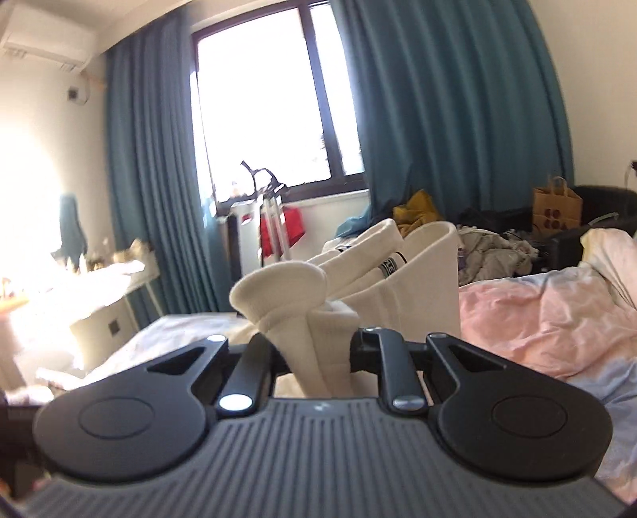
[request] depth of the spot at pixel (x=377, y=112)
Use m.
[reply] Its depth is about 1.436 metres.
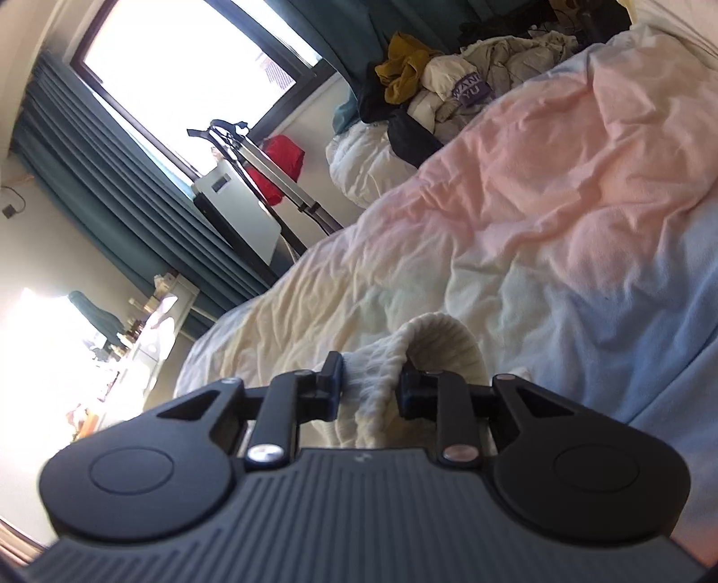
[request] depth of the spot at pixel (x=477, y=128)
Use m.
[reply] Its depth is about 0.401 metres.
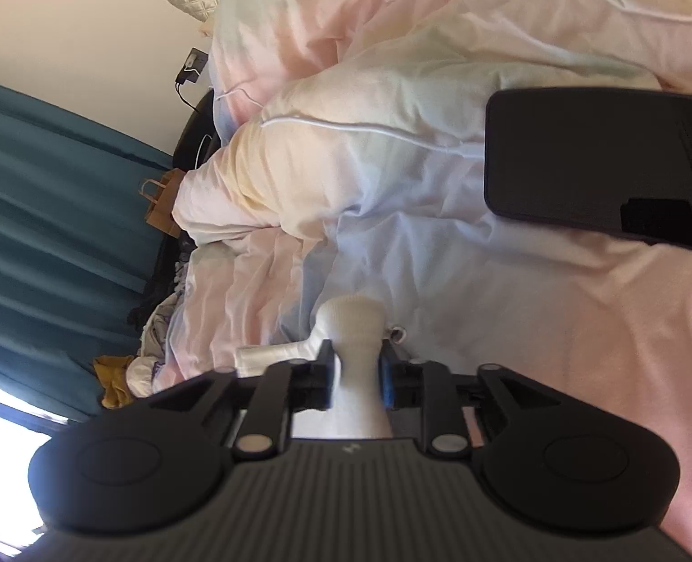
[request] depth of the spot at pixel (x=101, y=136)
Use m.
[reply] Its depth is about 1.325 metres.
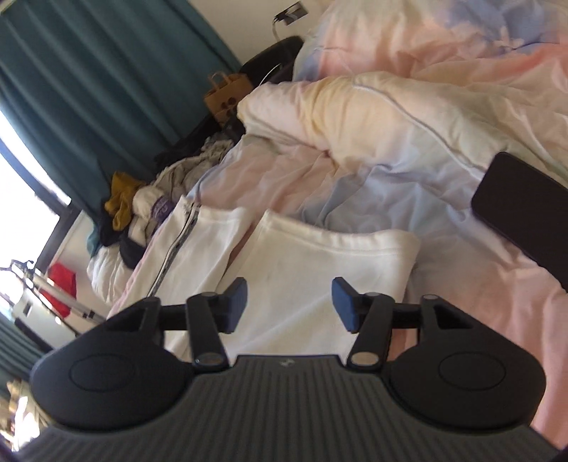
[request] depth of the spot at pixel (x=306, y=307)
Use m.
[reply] Its depth is about 0.267 metres.
